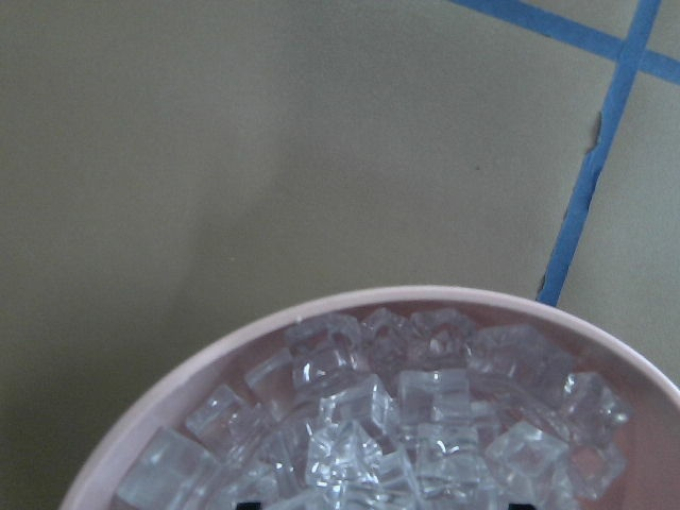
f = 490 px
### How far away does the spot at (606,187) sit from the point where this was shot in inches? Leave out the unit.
9

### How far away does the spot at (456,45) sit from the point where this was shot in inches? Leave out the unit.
8

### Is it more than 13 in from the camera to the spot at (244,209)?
nope

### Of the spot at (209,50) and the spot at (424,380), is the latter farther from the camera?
nope

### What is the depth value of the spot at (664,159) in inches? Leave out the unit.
9

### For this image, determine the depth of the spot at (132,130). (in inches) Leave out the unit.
8

